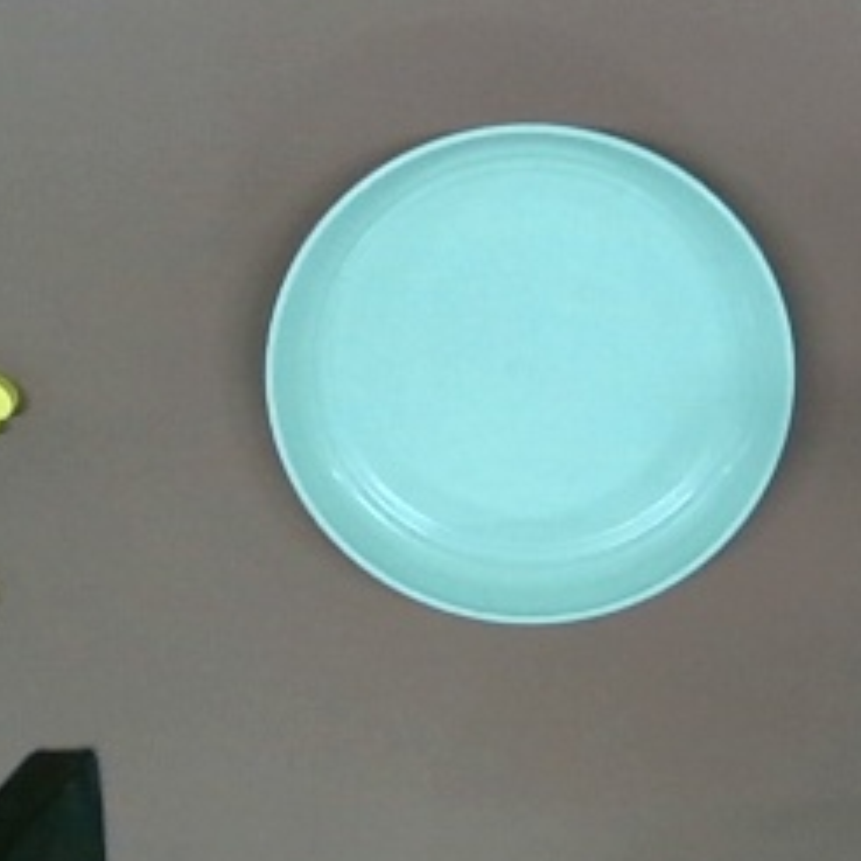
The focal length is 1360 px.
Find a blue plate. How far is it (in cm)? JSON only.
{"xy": [530, 334], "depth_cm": 52.6}
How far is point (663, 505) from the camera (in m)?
0.543
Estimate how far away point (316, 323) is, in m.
0.512
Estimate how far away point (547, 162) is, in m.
0.504
